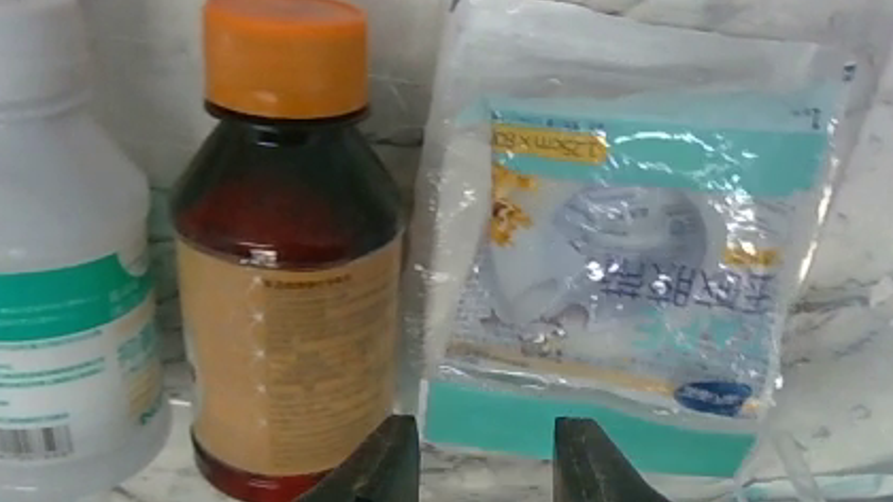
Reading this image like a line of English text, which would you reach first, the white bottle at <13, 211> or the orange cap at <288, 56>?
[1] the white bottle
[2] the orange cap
1
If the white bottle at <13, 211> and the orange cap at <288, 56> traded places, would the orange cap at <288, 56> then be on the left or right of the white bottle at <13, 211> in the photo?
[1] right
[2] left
2
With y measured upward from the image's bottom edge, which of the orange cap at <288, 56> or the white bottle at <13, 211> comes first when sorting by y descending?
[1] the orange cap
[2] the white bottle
1
